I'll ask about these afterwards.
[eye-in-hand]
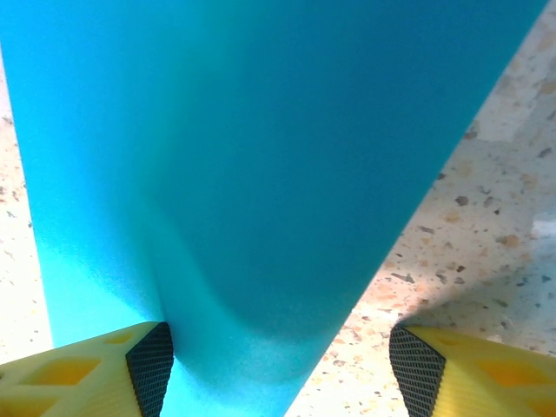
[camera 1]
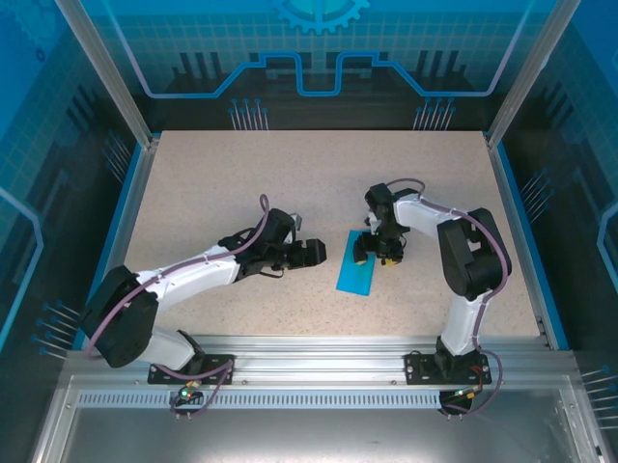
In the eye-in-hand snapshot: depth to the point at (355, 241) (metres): 0.07
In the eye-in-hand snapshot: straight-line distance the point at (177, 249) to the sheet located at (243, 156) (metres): 0.03
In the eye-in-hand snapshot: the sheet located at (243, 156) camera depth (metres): 0.07
